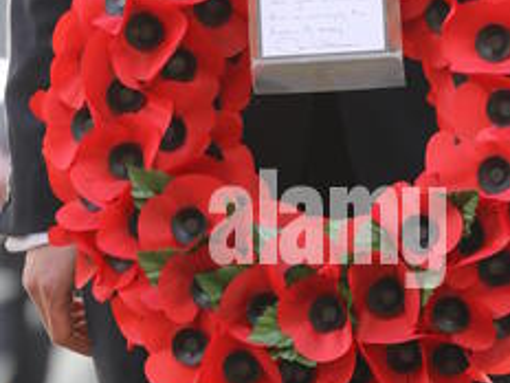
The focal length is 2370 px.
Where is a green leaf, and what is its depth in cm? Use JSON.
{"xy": [275, 337], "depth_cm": 173.8}
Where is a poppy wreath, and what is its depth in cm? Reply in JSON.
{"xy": [201, 84], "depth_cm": 179.4}
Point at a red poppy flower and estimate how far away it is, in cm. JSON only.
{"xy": [489, 108], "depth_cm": 175.2}
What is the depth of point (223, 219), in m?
1.768
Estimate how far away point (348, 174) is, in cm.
184.2
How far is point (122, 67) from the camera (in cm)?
177.7
